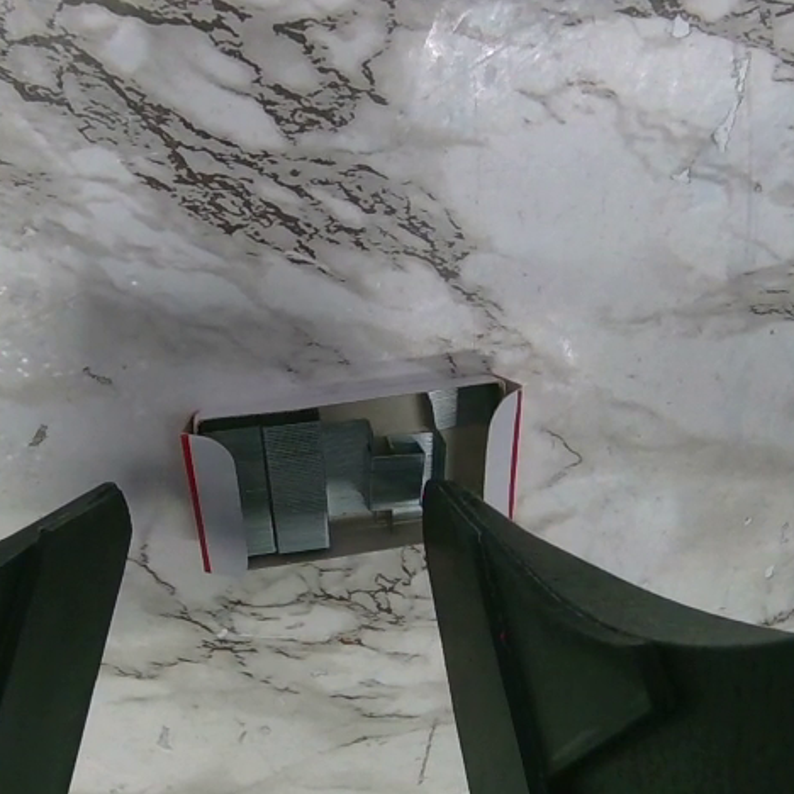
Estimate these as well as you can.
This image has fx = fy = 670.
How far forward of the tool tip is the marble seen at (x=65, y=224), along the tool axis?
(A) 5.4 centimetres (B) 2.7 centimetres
(B) 2.7 centimetres
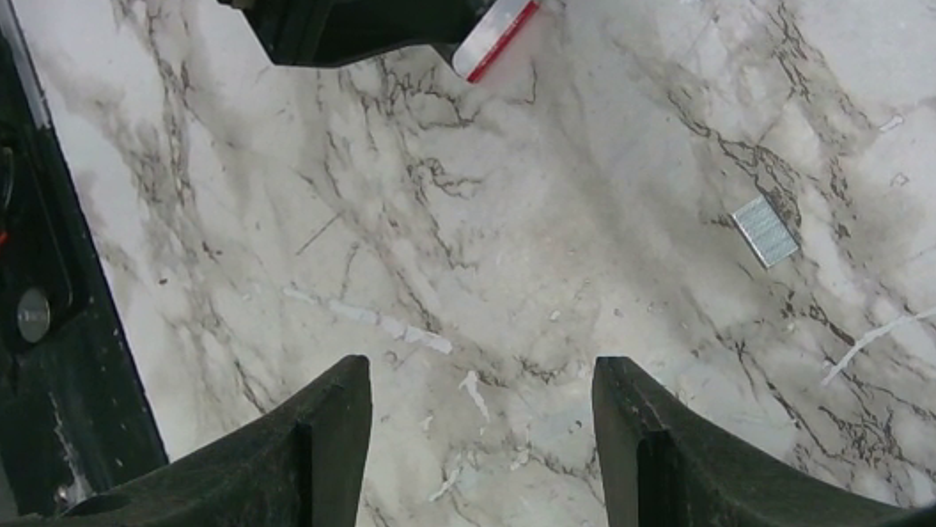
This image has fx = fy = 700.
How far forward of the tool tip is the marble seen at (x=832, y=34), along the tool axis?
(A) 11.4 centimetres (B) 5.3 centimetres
(A) 11.4 centimetres
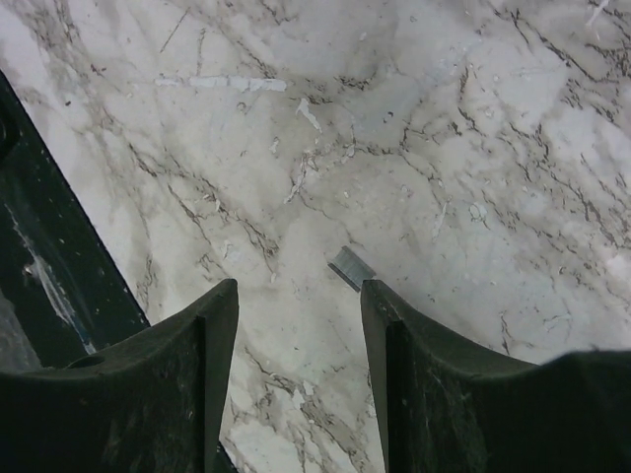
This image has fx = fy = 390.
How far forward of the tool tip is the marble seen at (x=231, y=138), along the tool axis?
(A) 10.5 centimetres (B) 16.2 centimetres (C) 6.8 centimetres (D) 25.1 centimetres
(A) 10.5 centimetres
